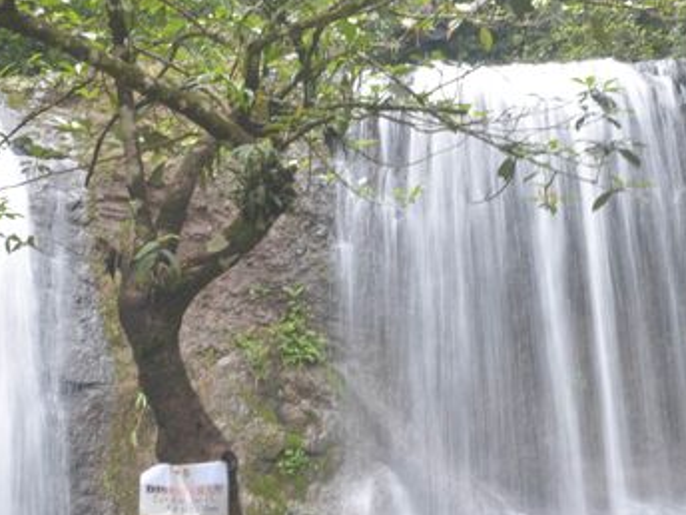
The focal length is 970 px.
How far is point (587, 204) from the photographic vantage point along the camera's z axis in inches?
332

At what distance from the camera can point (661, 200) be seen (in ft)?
27.7

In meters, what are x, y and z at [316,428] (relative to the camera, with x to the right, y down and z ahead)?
(-0.18, 1.20, 6.88)

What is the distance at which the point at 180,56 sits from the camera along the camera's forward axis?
479 cm

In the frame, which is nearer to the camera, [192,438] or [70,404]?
[192,438]

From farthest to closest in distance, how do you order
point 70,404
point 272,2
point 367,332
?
point 367,332
point 70,404
point 272,2

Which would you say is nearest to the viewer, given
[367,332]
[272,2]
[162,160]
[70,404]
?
[272,2]

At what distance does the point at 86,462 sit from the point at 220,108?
366 centimetres

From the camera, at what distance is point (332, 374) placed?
7373 millimetres

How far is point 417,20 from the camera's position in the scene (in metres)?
3.59

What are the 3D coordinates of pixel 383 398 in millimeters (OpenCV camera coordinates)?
(322, 1083, 7503)

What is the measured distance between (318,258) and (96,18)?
165 inches

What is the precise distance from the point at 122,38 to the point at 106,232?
4350 mm

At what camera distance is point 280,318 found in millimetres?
7509

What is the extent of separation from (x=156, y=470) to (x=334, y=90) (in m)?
1.67

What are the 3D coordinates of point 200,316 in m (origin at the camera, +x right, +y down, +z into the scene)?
(-1.05, 0.43, 7.26)

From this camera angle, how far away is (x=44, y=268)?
716 centimetres

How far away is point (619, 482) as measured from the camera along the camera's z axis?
7469mm

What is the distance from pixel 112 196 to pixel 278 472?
261 cm

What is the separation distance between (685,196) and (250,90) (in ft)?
20.1

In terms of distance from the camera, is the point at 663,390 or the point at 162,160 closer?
the point at 162,160

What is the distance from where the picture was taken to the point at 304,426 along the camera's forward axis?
22.5 feet
